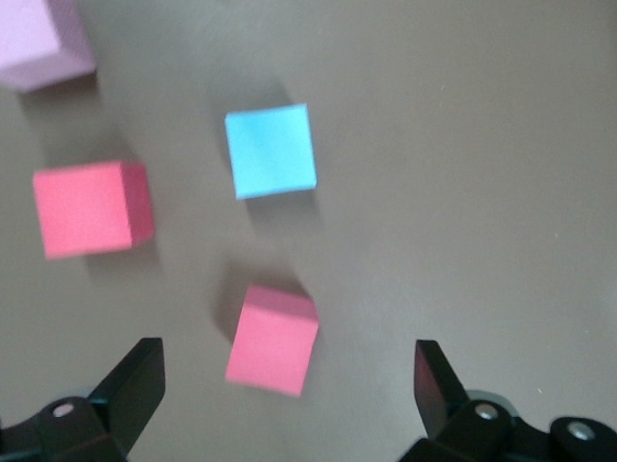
Scrolling through this picture from its lower end, which of the gripped pink cube @ (22, 33) or the pinkish cube @ (276, 330) do you come across first?
A) the pinkish cube
B) the gripped pink cube

A) the pinkish cube

After rotating the frame by 180°, which direction from the pinkish cube @ (276, 330), left or right, would you look to find the gripped pink cube @ (22, 33)?
A) left
B) right

B) right

Drawing a vertical divider line midway between the gripped pink cube @ (22, 33) and the pinkish cube @ (276, 330), which side of it is the gripped pink cube @ (22, 33) on, right or left?
A) left
B) right

A) left

